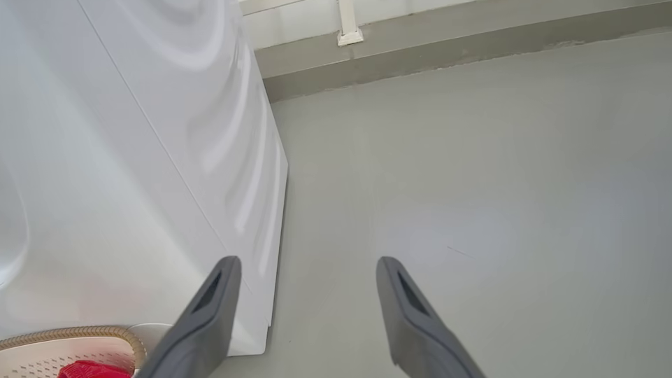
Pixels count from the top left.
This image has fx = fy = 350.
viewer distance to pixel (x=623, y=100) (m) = 0.781
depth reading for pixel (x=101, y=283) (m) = 0.309
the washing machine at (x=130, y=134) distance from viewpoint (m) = 0.236
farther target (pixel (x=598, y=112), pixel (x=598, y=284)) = pixel (x=598, y=112)
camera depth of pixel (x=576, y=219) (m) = 0.569
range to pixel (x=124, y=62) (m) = 0.245
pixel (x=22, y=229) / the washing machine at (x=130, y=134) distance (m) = 0.162
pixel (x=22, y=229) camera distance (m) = 0.275
